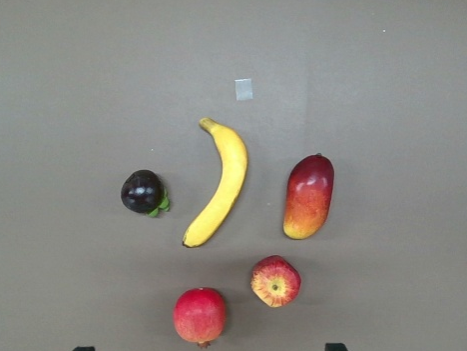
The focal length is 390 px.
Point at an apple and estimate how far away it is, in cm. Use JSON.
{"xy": [274, 281], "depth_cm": 53.2}
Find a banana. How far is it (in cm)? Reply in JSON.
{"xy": [224, 184], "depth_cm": 54.8}
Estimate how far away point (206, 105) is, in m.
0.570
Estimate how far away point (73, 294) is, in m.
0.613
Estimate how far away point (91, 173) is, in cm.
59.0
